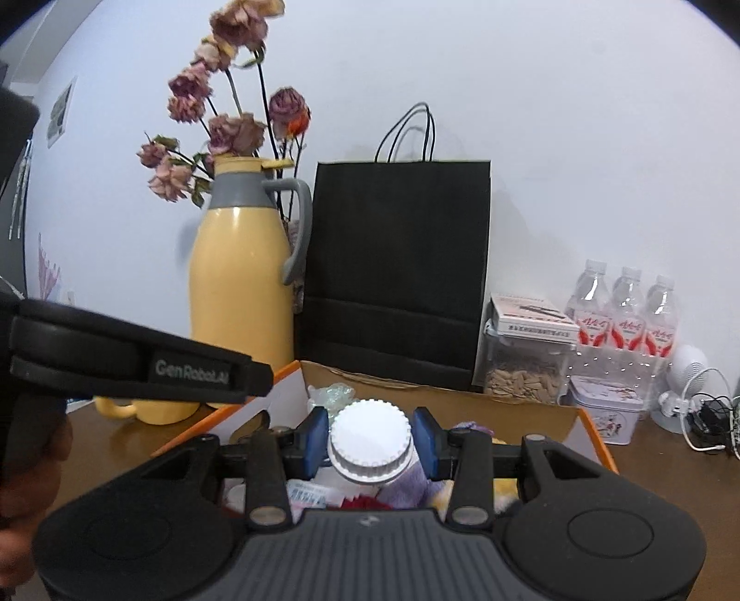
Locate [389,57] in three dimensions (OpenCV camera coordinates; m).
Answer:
(0.032, -0.480, 0.454)

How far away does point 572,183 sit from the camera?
0.42 meters

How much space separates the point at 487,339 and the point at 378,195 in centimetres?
23.4

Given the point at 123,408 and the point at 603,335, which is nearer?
the point at 123,408

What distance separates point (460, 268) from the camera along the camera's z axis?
0.40 meters

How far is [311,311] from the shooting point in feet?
1.64

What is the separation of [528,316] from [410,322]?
15.6cm

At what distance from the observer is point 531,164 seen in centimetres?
43.2

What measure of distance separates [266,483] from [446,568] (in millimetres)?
42

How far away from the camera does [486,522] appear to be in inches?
2.14

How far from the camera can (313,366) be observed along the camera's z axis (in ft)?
1.28

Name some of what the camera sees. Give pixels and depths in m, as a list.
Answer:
- purple cloth (412, 486): 0.201 m
- box (444, 395): 0.349 m
- tin (606, 406): 0.349 m
- ribbed cap (371, 439): 0.131 m

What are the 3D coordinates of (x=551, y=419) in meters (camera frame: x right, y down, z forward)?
(0.190, 0.090, 0.318)

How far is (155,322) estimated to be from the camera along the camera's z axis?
0.84 metres

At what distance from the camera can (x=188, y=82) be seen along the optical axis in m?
0.32

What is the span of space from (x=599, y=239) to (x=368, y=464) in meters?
0.50

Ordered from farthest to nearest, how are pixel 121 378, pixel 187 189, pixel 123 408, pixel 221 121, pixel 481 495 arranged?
pixel 187 189 > pixel 221 121 > pixel 123 408 > pixel 121 378 > pixel 481 495

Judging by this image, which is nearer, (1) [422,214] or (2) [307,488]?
(2) [307,488]
